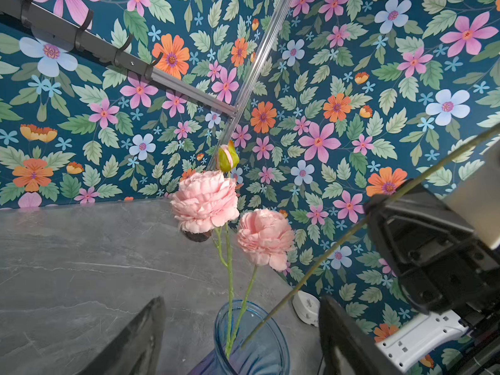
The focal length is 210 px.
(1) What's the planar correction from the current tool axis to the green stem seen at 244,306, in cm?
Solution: right 0.3 centimeters; down 16.3 centimeters
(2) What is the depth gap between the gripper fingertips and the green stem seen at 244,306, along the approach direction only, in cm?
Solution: 12.0 centimeters
